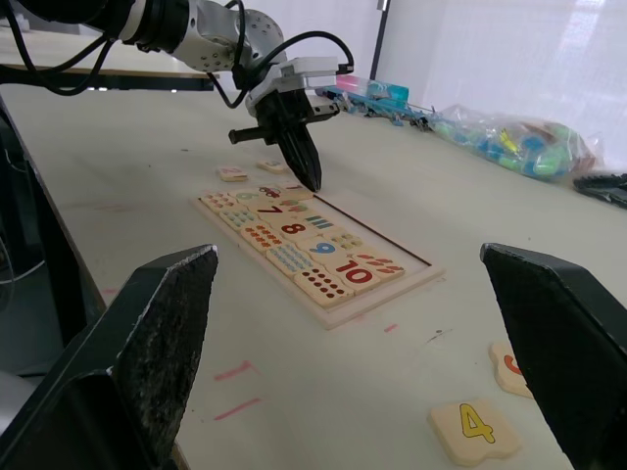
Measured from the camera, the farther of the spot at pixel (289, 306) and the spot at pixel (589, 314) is the spot at pixel (289, 306).
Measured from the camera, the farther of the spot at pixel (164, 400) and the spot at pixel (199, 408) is the spot at pixel (199, 408).
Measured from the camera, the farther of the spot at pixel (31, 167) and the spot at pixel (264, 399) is the spot at pixel (31, 167).
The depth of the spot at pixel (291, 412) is 0.17 m.
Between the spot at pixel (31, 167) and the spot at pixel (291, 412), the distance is 0.38 m.
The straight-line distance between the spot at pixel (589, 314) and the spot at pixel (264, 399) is 0.15 m.
